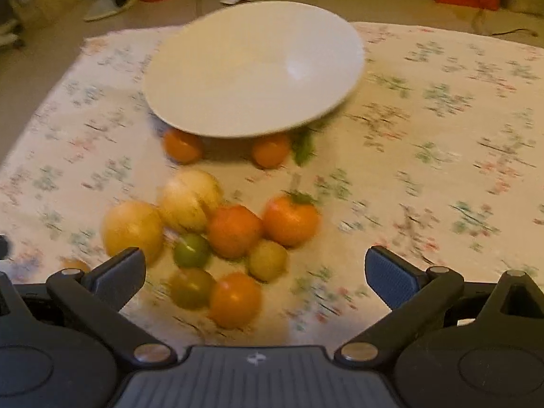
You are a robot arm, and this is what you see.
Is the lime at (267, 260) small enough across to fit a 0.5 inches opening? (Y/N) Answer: N.
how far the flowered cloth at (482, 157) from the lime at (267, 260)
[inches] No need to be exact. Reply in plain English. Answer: The Euclidean distance from the flowered cloth at (482, 157) to the lime at (267, 260) measures 8 inches.
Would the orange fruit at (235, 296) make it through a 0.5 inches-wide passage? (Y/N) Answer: N.
